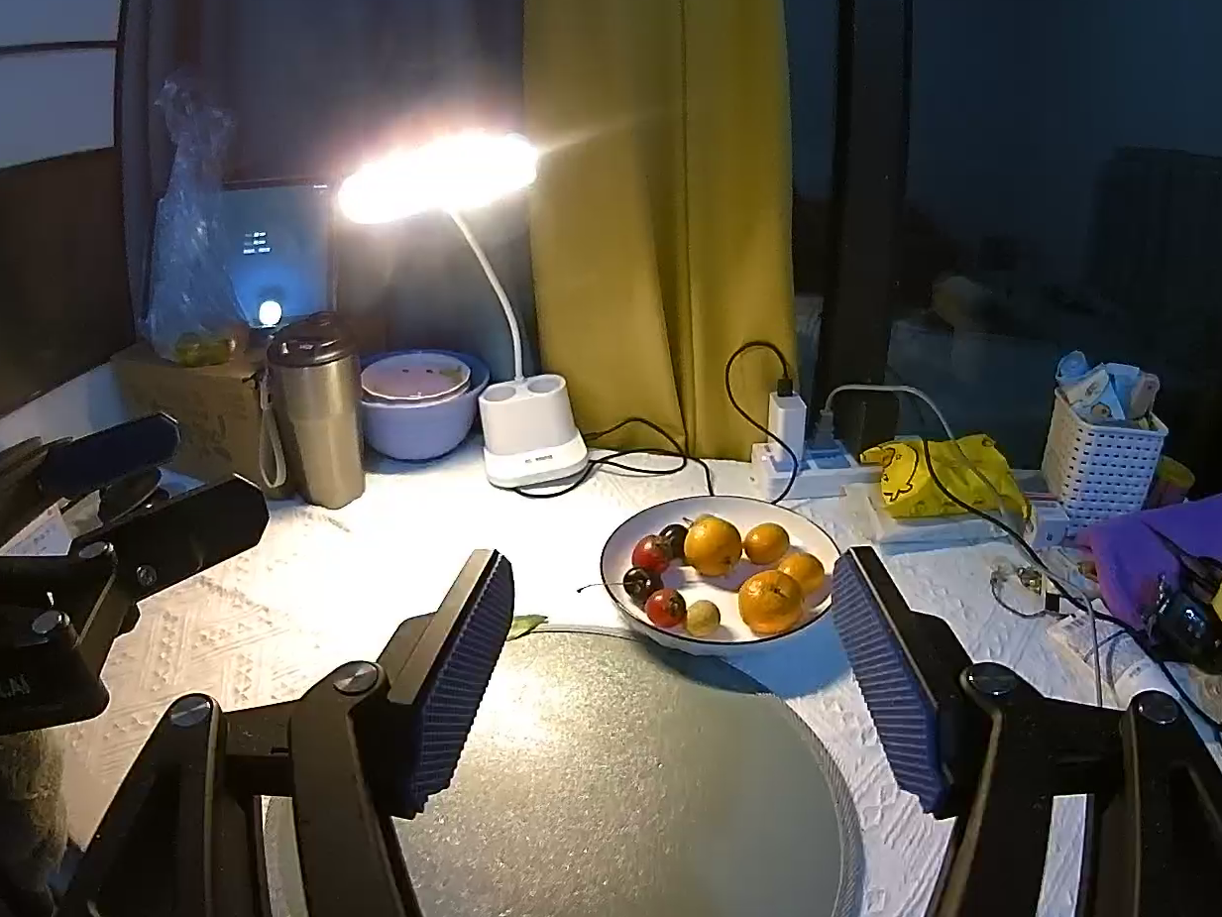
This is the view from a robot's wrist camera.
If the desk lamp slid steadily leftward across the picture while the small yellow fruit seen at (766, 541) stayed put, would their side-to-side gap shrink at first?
no
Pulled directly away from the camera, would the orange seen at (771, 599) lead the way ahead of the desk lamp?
no
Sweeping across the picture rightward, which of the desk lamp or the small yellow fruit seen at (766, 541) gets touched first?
the desk lamp
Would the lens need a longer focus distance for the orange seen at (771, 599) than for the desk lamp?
no
